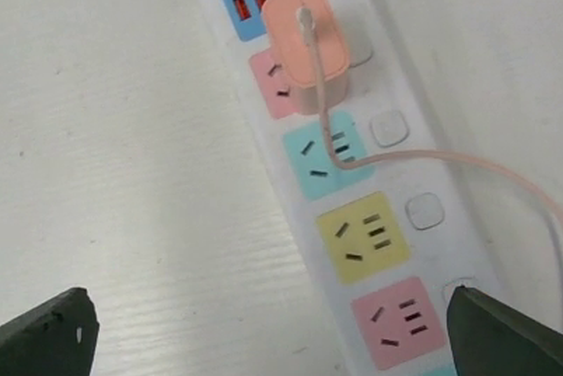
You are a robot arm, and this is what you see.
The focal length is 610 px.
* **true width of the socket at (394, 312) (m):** 0.033
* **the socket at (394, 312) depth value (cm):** 26.5
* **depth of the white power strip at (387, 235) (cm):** 27.0
